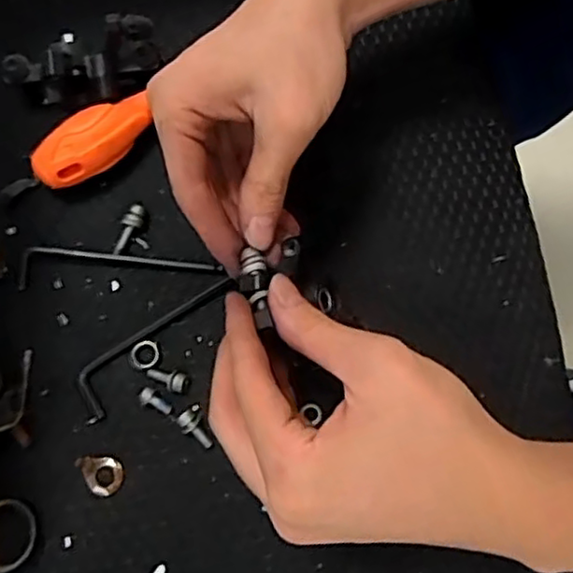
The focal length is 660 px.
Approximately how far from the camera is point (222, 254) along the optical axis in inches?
11.53

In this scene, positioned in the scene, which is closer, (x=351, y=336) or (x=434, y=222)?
(x=351, y=336)

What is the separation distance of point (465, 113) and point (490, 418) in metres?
0.193

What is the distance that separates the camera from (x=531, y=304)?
1.158 feet

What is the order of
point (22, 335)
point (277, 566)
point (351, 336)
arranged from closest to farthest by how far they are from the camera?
point (351, 336), point (277, 566), point (22, 335)

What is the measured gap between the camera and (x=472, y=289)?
0.354 meters

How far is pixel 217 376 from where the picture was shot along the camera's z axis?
0.923 ft

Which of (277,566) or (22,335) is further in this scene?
(22,335)

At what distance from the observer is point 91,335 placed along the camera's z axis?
361mm

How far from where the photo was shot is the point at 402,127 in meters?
0.366

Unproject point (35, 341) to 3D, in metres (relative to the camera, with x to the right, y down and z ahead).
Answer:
(-0.135, 0.029, 0.360)

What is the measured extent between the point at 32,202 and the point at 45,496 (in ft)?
0.513

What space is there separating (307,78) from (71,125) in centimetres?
14.8

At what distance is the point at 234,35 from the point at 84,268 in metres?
0.161

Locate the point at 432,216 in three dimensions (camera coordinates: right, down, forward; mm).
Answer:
(80, -39, 363)

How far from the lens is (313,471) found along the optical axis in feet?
0.766

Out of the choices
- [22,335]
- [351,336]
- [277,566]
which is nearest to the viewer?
[351,336]

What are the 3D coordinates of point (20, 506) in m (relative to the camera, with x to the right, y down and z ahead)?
(-0.132, 0.108, 0.339)

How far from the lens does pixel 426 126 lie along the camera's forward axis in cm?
36.8

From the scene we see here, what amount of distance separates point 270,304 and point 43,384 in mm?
150

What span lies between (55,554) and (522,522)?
0.734 ft

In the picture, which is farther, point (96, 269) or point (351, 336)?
point (96, 269)

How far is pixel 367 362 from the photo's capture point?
0.833ft
